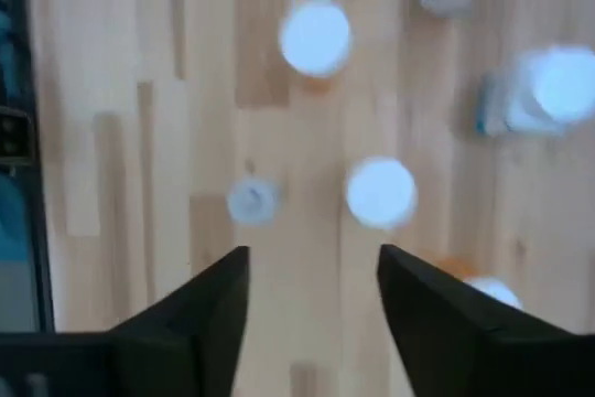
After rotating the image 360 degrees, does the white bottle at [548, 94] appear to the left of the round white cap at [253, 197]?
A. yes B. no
B
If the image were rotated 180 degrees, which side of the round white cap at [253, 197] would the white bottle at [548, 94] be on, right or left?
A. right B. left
B
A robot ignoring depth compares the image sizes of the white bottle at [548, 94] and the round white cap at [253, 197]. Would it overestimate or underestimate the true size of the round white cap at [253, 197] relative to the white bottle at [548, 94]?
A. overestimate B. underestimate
B
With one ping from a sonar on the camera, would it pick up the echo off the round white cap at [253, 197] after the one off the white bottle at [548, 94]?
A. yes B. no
A
